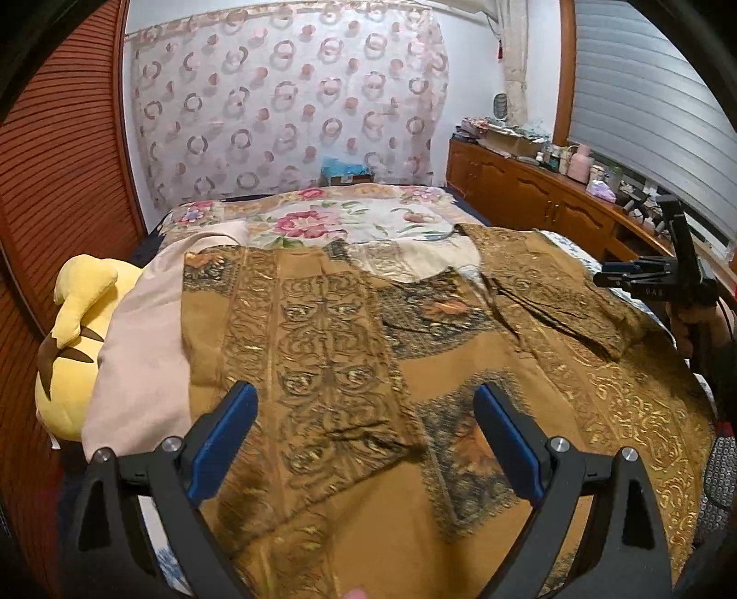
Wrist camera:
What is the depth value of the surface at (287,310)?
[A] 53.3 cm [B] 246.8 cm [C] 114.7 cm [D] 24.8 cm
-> D
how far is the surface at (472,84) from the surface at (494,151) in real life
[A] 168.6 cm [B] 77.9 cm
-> B
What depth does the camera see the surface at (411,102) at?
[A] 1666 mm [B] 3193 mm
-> A
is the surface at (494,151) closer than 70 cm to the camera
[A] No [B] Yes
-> A
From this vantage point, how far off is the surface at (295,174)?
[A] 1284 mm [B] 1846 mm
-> B
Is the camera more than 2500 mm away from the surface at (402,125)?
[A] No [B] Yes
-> A
